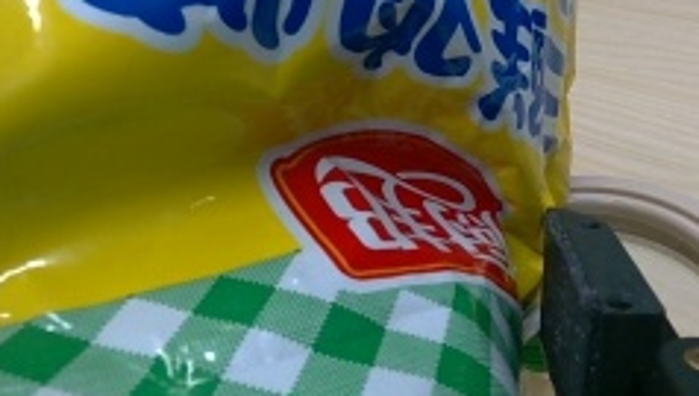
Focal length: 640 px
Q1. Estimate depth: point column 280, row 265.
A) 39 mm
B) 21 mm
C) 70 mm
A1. C) 70 mm

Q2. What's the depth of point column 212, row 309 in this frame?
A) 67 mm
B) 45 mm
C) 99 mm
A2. A) 67 mm

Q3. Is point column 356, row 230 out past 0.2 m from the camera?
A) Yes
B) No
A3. B) No

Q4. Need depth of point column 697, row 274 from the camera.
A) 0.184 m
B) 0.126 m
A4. B) 0.126 m

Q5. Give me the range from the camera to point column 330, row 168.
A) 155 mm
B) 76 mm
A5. B) 76 mm

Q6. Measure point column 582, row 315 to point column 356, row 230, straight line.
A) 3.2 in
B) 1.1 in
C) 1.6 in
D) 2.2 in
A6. B) 1.1 in

